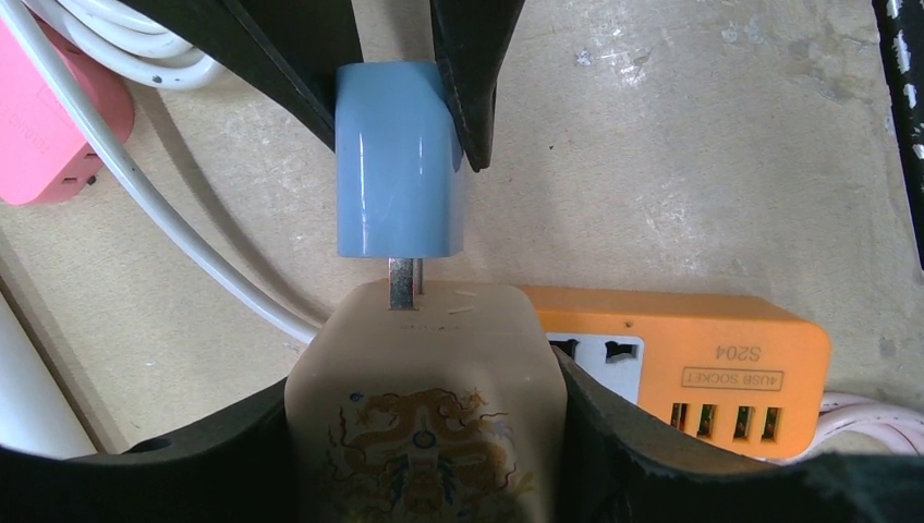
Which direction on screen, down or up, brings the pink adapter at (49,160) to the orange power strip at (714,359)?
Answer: Down.
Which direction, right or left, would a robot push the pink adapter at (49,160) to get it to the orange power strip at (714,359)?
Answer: Right.
